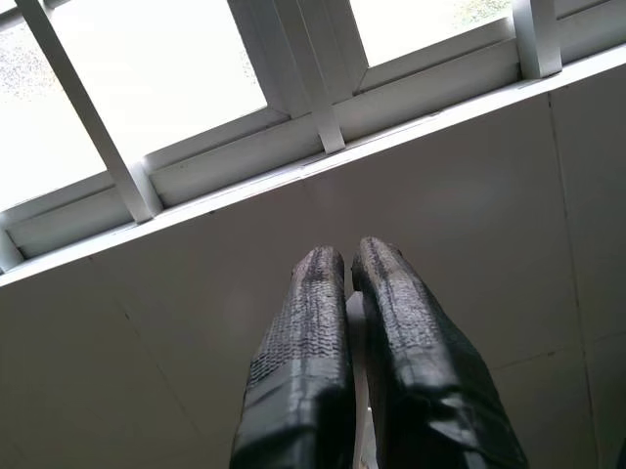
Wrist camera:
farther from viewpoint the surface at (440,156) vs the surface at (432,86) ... The surface at (432,86).
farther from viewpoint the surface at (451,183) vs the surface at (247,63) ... The surface at (247,63).
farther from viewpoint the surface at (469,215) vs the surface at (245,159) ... The surface at (245,159).
